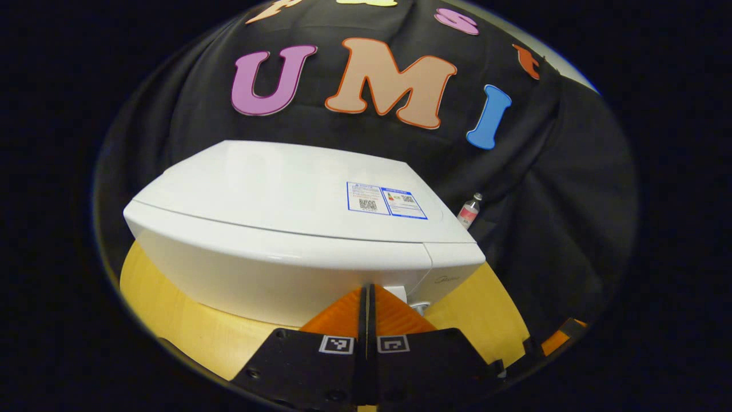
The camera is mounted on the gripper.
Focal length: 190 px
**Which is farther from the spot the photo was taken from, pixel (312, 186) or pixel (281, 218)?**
pixel (312, 186)

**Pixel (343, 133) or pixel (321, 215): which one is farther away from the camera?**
pixel (343, 133)

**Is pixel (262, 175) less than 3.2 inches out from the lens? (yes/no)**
no

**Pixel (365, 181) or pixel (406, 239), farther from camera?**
pixel (365, 181)

